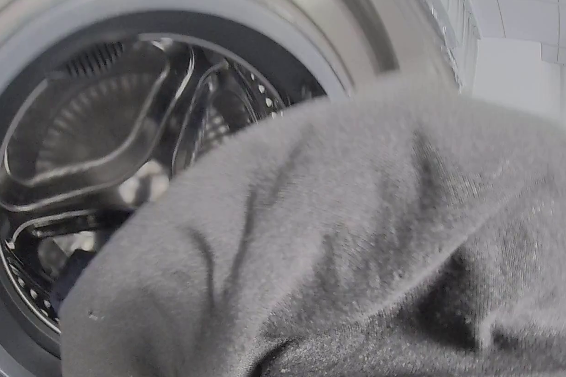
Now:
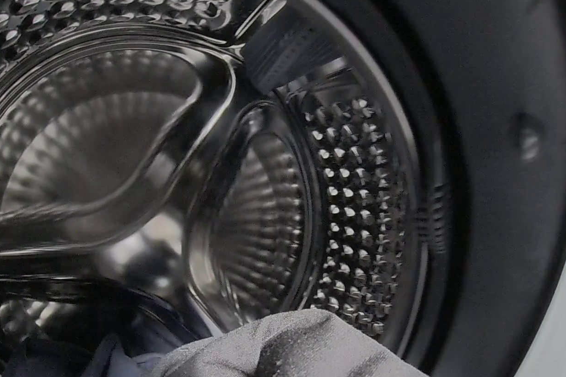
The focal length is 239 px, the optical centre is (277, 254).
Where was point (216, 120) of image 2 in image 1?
[184, 86]
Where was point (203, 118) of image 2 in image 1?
[175, 86]
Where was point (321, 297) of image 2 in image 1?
hidden
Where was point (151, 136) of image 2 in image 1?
[139, 105]
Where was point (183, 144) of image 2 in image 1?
[162, 107]
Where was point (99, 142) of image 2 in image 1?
[101, 115]
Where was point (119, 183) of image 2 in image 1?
[121, 141]
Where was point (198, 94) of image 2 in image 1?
[168, 70]
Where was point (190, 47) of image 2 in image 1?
[157, 35]
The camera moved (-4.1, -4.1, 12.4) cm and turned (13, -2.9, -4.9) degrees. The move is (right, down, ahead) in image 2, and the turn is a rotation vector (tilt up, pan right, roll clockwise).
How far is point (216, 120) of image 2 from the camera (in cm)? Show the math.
In image 1: (184, 86)
Lens distortion: too large to triangulate
Depth ≈ 25.3 cm
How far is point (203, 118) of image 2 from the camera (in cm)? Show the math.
In image 1: (175, 86)
Lens distortion: too large to triangulate
Depth ≈ 24.5 cm
